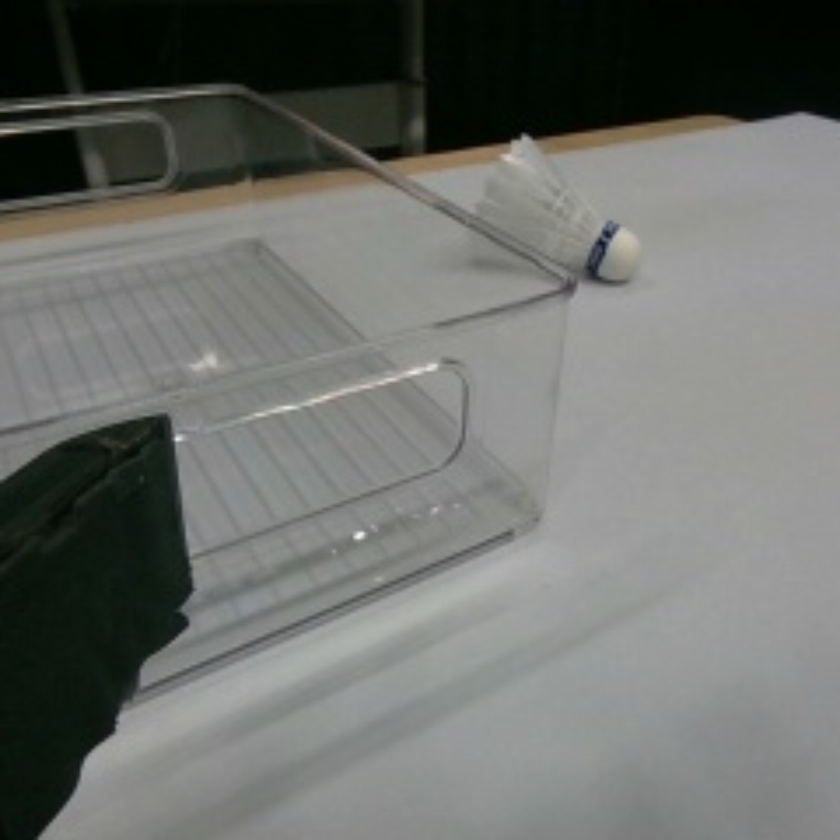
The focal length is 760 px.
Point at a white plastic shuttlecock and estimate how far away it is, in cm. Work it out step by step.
Position in the image: (530, 201)
Edge pixels: (494, 166), (620, 283)
Apparent span = sqrt((620 - 494)^2 + (283 - 166)^2) = 172 px
Actual span: about 8.2 cm
Distance = focal length * actual span / apparent span = 760 * 8.2 / 172 = 36.2 cm
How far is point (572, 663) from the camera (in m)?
0.190
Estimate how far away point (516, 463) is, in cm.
20.7
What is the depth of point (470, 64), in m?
1.832
